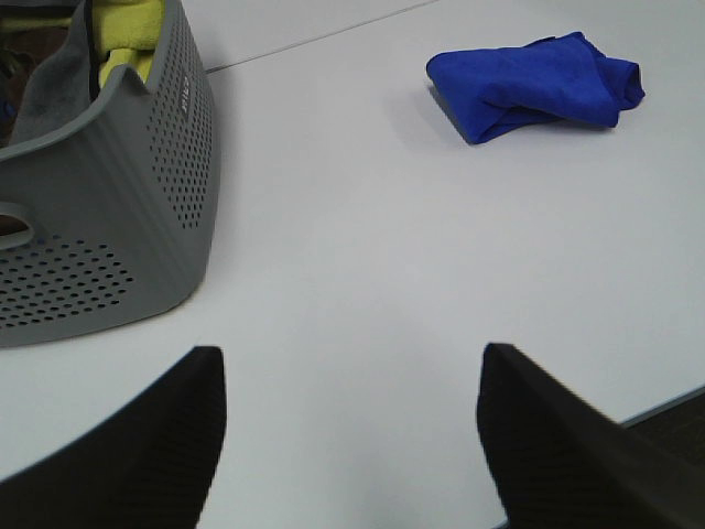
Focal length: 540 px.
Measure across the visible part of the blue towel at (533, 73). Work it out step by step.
Real size ≈ 8.4 cm
Endpoints: (530, 44), (540, 122)
Size in the image = sqrt((540 - 530)^2 + (122 - 44)^2) = 79 px
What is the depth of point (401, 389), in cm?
38.6
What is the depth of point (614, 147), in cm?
50.6
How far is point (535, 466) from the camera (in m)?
0.092
